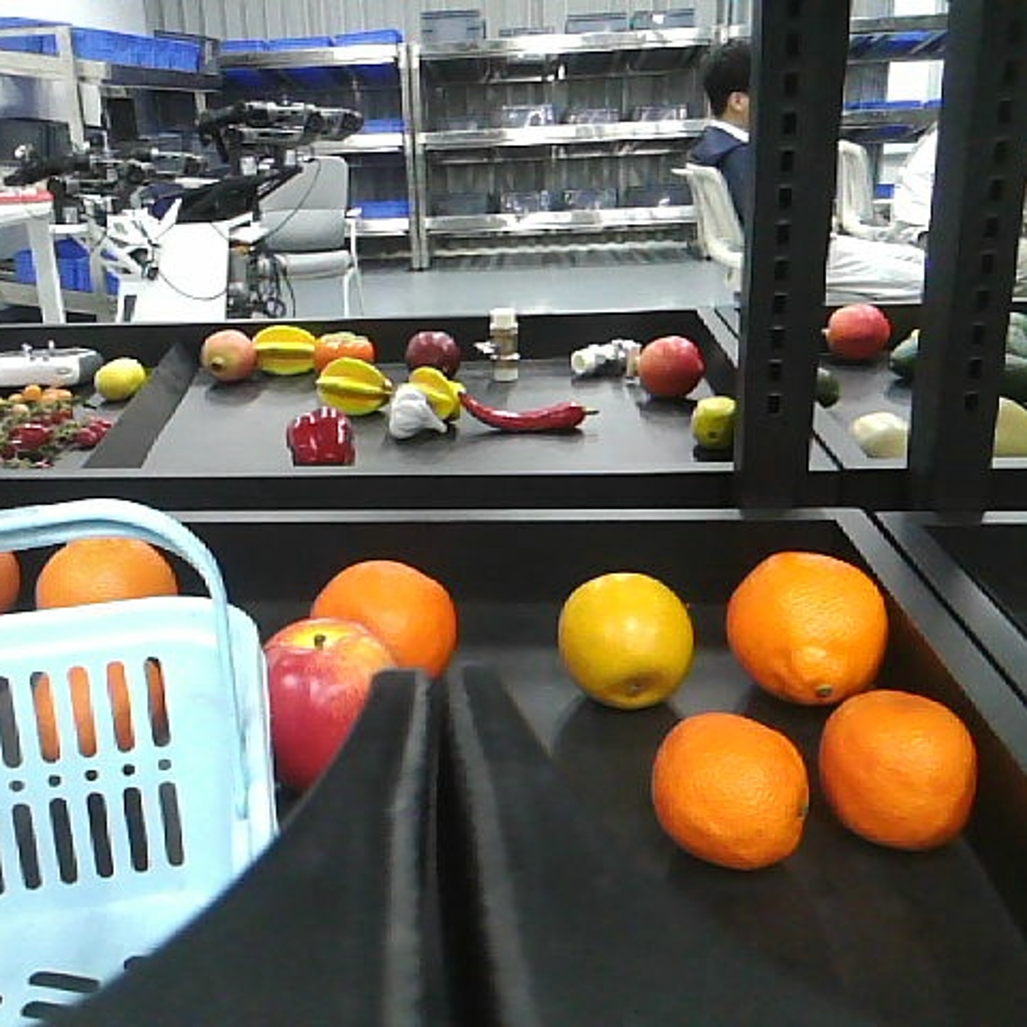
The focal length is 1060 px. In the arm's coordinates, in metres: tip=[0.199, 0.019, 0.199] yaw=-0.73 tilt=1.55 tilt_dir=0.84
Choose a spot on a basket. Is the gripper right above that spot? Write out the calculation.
Basket: pixel (71, 709)
Where the gripper would land: below the image
Offset right in the image ~ -0.157 m
Offset up in the image ~ 0.310 m
Image right, in the arm's axes = (cos(yaw), sin(yaw)) = (cos(-0.73), sin(-0.73)) = (0.745, -0.667)
Image up, in the arm's axes = (-sin(yaw), cos(yaw)) = (0.667, 0.745)
Move = offset right * image right + offset up * image up = -0.157 * (0.745, -0.667) + 0.310 * (0.667, 0.745) = (0.090, 0.336) m
New position = tip + move = (0.199, 0.019) + (0.090, 0.336) = (0.289, 0.355) m
Length of the move = sqrt(0.090**2 + 0.336**2) = 0.348 m
Lined up (within 0.02 m)? 0.348 >= 0.02, so no
